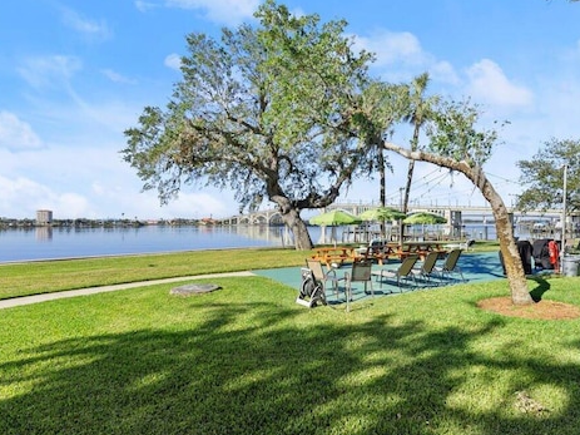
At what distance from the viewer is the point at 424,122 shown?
8.39 m

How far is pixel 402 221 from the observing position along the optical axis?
65.0 feet

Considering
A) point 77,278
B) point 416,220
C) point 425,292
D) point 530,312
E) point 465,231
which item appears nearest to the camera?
point 530,312

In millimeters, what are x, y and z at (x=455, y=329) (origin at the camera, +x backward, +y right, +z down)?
(-5682, 2464, 1651)

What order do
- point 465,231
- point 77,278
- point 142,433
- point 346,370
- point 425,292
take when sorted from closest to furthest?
point 142,433
point 346,370
point 425,292
point 77,278
point 465,231

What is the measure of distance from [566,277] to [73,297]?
12.3 m

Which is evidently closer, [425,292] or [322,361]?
[322,361]

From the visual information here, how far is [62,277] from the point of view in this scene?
39.4ft

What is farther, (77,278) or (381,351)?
(77,278)

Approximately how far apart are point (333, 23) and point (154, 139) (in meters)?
12.9

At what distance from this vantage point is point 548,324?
5.78 metres

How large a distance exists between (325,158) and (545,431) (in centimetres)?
1990

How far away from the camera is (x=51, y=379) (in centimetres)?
428

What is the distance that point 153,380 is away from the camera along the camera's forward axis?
13.5 feet

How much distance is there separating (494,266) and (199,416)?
1313 cm

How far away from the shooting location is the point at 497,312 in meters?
6.48

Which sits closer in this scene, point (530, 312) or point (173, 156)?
point (530, 312)

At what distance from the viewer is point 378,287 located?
972cm

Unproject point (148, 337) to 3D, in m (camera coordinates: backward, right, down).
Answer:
(-5.63, -1.97, 1.69)

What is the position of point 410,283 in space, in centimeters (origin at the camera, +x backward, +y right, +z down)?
(-1010, 317, 173)

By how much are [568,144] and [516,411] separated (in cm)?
2673

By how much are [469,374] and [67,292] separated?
8952mm

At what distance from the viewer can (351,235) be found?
125 feet
